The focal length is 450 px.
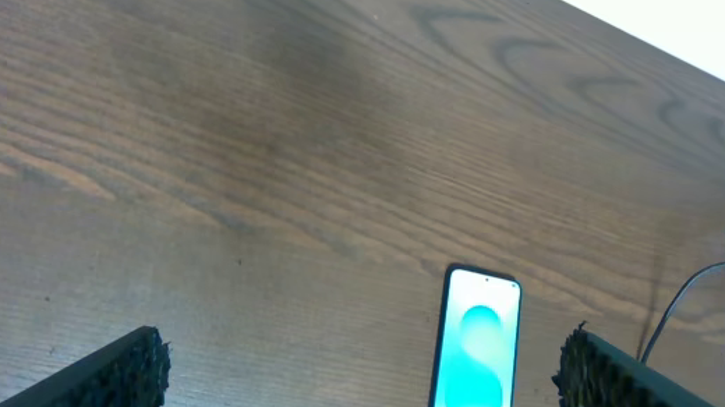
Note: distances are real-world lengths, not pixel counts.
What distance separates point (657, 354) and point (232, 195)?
1.486ft

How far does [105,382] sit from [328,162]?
1.028 ft

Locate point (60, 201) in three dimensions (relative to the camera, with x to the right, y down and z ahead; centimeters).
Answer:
(-20.5, -0.2, 30.8)

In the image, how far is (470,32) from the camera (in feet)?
1.53

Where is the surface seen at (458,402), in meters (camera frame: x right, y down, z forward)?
(0.078, 0.162, 0.371)

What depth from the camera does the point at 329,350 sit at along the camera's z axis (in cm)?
35.1

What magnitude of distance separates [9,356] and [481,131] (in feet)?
1.34

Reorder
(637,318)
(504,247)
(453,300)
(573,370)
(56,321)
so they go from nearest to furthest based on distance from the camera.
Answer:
(573,370) < (56,321) < (453,300) < (504,247) < (637,318)

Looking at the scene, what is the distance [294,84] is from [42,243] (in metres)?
0.22

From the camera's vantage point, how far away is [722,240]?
0.54m

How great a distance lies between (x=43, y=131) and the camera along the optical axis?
31.3 centimetres

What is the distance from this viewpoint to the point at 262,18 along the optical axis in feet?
1.27

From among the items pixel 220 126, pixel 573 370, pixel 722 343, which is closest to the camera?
pixel 573 370

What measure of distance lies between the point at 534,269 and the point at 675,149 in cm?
27.5

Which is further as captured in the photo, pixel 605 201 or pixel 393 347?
pixel 605 201

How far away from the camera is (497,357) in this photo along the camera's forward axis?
1.283 ft

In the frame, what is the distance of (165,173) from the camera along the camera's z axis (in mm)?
335

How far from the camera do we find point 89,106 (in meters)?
0.33

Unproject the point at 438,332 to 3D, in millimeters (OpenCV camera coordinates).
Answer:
(65, 109, 385)

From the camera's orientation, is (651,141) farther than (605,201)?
Yes

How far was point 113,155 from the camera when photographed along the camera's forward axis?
325mm

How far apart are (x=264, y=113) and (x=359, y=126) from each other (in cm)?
8.3

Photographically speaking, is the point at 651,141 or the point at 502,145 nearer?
the point at 502,145
